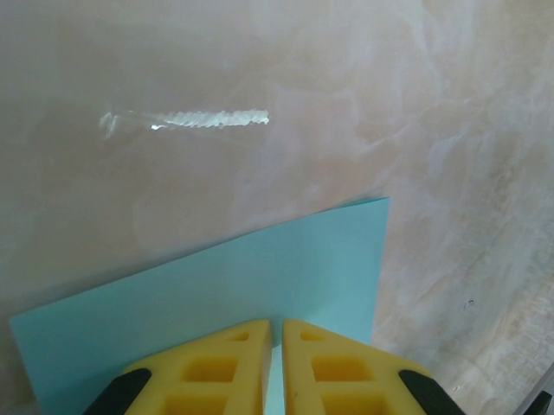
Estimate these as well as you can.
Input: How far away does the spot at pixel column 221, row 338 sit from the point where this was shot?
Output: Around 7.7 cm.
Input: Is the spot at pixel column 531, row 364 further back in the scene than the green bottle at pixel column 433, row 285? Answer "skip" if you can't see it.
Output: skip
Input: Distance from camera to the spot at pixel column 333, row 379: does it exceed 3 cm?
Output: yes
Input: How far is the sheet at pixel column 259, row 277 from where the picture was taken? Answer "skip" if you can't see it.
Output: About 8.5 cm.
